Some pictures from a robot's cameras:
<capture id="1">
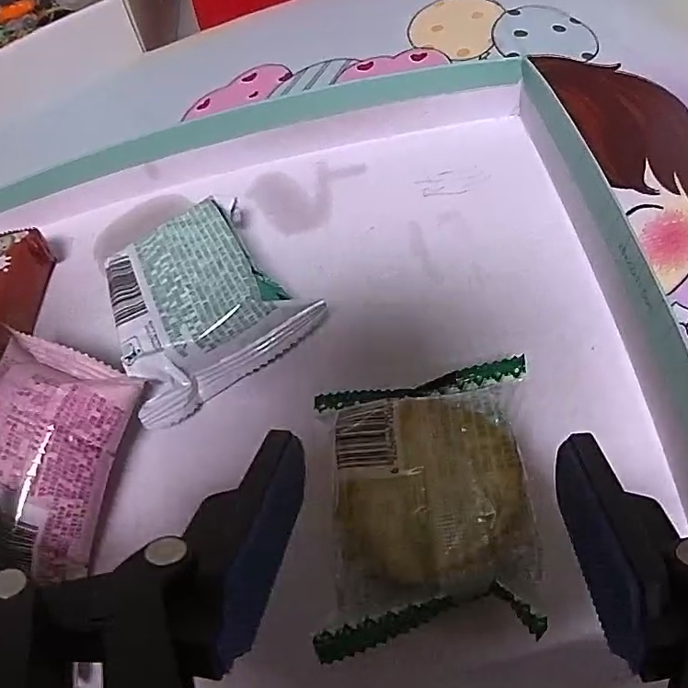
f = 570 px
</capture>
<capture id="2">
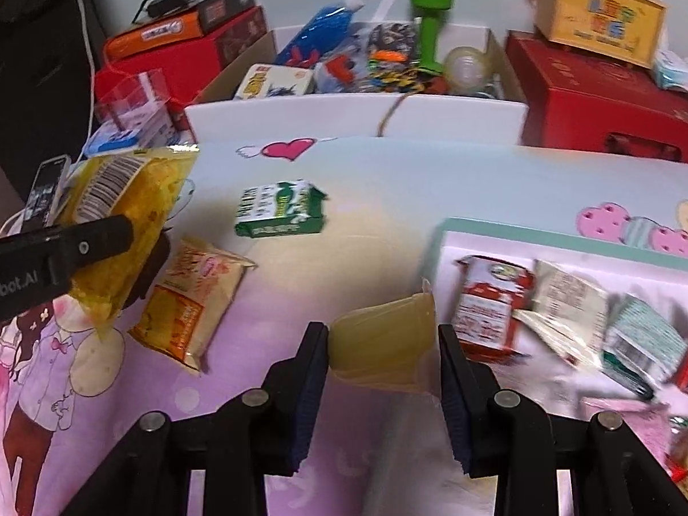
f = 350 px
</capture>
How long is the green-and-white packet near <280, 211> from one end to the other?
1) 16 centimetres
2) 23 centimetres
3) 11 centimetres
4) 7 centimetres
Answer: 4
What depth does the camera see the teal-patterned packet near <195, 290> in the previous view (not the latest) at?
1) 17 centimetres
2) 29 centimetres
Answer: 1
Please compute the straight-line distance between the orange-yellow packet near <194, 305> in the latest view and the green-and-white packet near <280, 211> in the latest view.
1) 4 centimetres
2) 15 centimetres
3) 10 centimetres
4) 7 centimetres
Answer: 3
